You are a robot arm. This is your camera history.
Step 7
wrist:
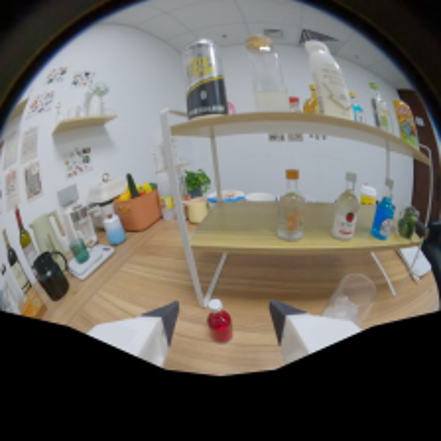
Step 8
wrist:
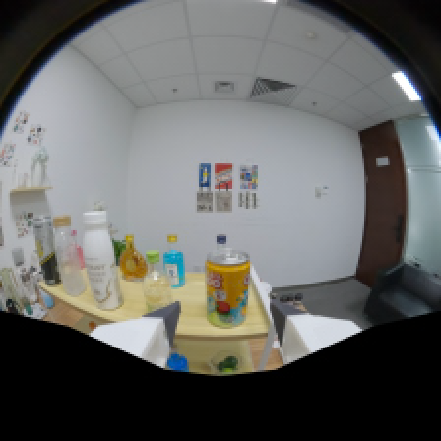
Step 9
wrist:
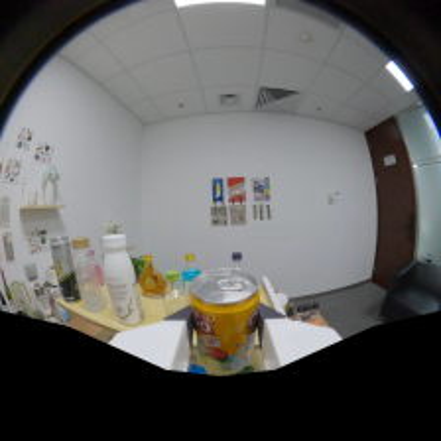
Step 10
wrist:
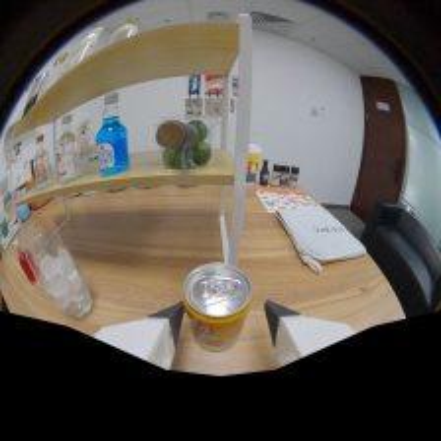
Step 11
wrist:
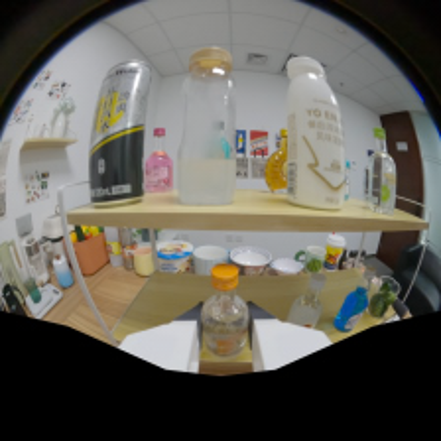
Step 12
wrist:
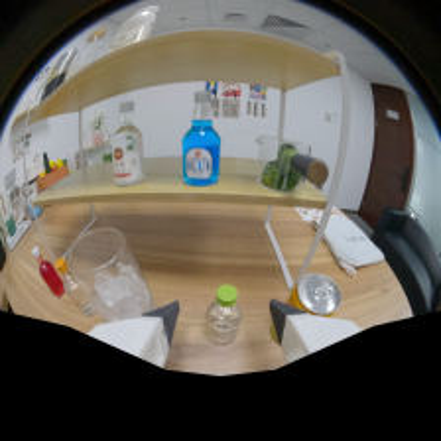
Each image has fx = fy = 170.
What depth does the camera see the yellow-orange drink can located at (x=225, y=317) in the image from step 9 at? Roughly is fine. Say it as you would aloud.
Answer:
Nine centimetres.
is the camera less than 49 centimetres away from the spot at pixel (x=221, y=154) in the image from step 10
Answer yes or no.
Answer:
Yes.
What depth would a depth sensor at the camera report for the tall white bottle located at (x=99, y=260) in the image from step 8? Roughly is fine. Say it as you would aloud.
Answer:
Nineteen centimetres.
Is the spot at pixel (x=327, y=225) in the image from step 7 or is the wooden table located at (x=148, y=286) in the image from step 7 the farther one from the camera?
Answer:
The wooden table located at (x=148, y=286) in the image from step 7.
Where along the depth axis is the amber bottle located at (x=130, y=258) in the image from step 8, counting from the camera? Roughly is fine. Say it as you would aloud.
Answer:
Thirty centimetres.
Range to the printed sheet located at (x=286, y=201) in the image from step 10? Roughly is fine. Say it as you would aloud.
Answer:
Fifty centimetres.
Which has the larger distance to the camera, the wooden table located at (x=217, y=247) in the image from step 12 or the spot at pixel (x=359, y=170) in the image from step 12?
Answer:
The spot at pixel (x=359, y=170) in the image from step 12.
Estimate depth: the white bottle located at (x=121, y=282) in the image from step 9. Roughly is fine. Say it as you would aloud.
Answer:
Twenty-one centimetres.
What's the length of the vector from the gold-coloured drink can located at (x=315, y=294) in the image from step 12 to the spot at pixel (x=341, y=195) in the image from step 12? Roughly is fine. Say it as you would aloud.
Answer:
Two hundred sixty-nine centimetres.
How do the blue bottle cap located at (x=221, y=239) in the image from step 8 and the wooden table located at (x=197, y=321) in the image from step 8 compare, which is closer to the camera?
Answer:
The wooden table.
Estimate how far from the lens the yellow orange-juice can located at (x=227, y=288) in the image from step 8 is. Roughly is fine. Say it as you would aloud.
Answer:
Eighteen centimetres.
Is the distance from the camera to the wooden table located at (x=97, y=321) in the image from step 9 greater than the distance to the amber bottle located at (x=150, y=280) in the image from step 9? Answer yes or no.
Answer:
No.
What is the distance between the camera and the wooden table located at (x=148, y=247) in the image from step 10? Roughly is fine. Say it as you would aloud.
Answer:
Thirty centimetres.
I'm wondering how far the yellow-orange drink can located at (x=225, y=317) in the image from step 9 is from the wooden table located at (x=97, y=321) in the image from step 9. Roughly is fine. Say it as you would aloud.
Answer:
Twenty-seven centimetres.
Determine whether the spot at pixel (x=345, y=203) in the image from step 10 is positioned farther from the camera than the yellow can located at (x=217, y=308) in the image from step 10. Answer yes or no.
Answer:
Yes.
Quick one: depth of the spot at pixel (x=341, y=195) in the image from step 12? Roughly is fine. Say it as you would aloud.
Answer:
Two hundred thirteen centimetres.
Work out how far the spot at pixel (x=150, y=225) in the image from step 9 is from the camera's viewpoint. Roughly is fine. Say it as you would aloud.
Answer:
Two hundred six centimetres.
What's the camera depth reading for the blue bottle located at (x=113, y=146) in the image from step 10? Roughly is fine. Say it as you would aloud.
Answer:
Fourteen centimetres.
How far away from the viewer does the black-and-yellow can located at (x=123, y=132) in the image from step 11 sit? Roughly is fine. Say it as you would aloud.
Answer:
Eleven centimetres.
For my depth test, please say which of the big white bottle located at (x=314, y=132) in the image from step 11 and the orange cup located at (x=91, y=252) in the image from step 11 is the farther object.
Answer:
The orange cup.
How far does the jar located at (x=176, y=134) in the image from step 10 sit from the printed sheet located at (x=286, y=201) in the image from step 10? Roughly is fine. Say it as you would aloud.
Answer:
Forty-seven centimetres.
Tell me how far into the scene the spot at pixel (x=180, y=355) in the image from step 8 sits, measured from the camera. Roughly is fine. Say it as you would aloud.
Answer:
Twenty-three centimetres.
